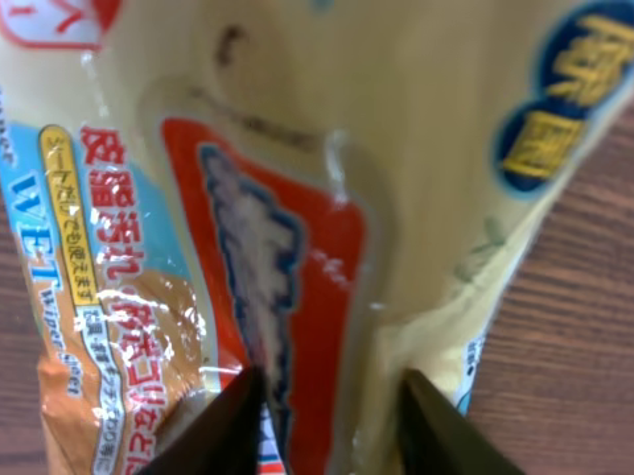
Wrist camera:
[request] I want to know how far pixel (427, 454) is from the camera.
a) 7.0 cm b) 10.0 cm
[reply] a) 7.0 cm
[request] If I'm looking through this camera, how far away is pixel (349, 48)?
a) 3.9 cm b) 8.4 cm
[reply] b) 8.4 cm
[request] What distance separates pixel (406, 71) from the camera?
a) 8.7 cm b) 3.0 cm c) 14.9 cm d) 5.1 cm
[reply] a) 8.7 cm
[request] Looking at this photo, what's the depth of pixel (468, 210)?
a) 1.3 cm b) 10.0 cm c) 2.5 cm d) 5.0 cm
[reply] b) 10.0 cm
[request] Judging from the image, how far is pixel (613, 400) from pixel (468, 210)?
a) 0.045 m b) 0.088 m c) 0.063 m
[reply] b) 0.088 m
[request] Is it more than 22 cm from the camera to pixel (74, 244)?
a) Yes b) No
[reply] b) No
